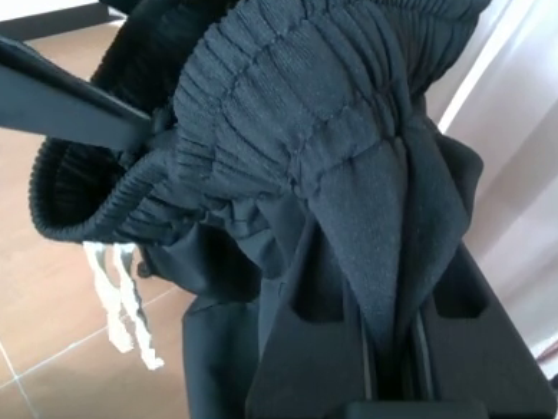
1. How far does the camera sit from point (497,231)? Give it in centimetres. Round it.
85 cm.
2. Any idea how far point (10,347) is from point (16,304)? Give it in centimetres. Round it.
10 cm.
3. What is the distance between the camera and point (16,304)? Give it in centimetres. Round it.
122 cm.
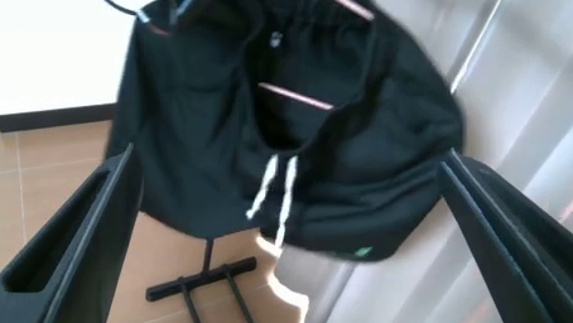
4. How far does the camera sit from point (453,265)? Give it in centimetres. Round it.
82 cm.
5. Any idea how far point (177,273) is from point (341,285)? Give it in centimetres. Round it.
57 cm.
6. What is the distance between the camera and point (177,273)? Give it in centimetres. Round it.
136 cm.
